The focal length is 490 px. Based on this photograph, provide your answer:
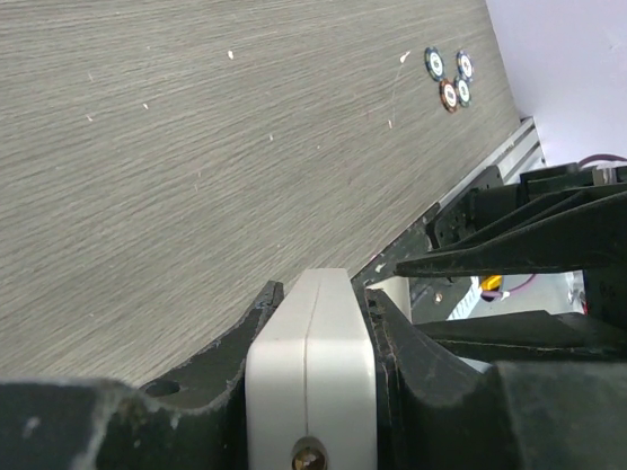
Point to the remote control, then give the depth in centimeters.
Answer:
(310, 388), 7.0 centimeters

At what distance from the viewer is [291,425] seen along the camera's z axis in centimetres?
7.0

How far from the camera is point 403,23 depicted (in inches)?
20.12

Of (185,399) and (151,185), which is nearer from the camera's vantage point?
(185,399)

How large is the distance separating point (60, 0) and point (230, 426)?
27.1cm

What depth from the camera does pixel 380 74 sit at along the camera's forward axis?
1.535 feet

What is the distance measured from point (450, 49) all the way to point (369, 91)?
0.202m

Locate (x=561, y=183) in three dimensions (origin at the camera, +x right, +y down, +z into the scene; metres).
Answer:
(0.236, -0.049, 0.450)

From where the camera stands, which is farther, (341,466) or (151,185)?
(151,185)

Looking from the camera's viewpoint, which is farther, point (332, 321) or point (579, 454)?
point (332, 321)

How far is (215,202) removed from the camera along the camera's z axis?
0.313m

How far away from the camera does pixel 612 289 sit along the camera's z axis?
0.564 feet

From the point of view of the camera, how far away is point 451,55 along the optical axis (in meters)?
0.585

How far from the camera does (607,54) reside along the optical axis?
66.5 centimetres

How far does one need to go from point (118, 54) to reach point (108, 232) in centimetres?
10.2

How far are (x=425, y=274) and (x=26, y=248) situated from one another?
18.4cm

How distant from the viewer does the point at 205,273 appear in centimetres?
30.1

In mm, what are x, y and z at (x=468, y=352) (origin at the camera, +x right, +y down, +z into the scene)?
(57, 43, 176)
